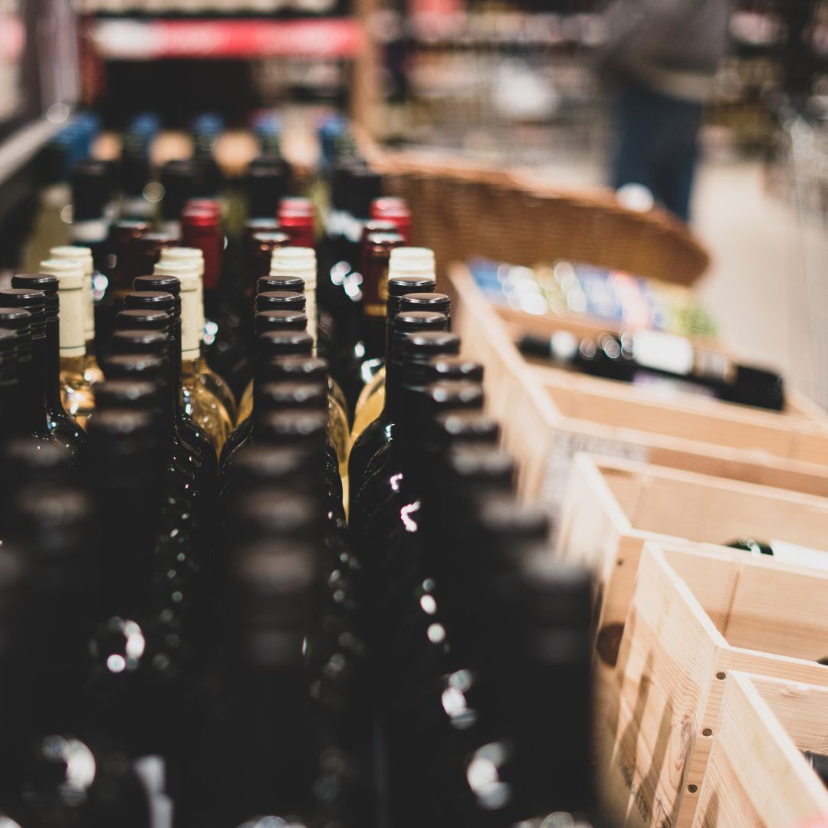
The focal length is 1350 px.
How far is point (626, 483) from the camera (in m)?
0.956
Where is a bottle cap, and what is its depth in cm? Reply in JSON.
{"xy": [70, 303], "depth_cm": 88.1}
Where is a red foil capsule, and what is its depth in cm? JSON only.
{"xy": [205, 241], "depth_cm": 99.8}
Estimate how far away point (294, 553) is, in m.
0.667
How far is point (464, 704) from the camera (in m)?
0.717
